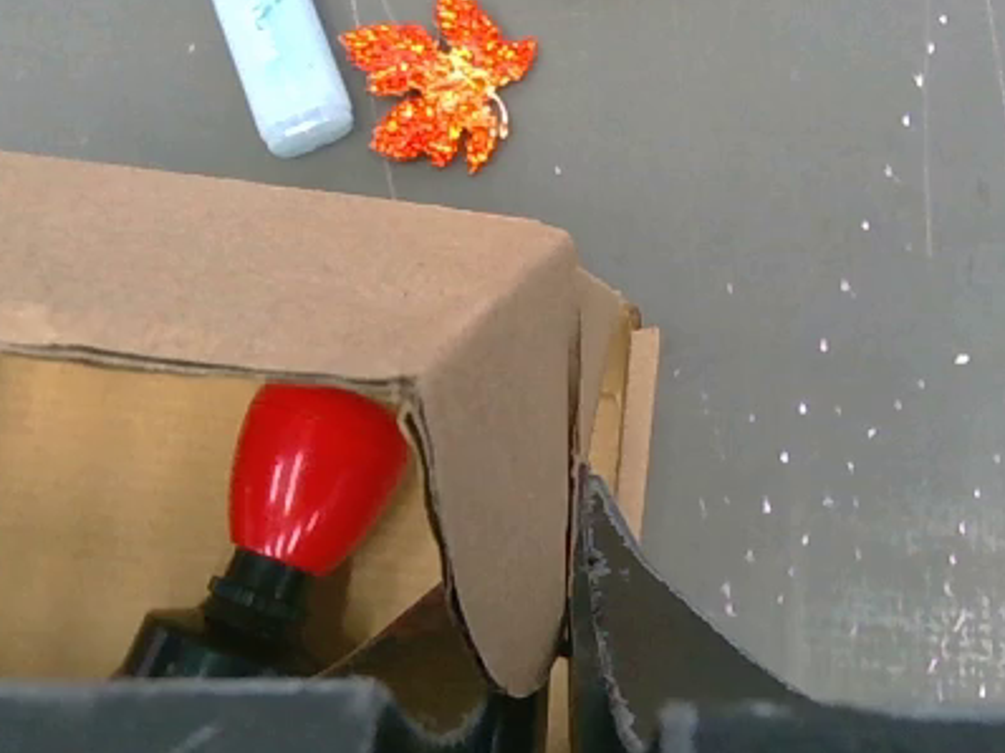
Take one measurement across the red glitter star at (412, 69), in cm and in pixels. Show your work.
Real size ≈ 4.0 cm
Endpoints: (344, 45), (501, 101)
Size in pixels = √((501 − 344)² + (101 − 45)²) = 167 px
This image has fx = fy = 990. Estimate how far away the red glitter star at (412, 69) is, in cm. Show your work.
Depth = focal length × real size ÷ size in pixels = 990 × 4.0 ÷ 167 = 23.7 cm
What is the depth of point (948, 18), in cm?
23.9
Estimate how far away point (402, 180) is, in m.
0.245
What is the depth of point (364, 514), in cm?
20.7
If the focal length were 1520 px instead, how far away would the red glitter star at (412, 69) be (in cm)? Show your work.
Depth = focal length × real size ÷ size in pixels = 1520 × 4.0 ÷ 167 = 36.4 cm
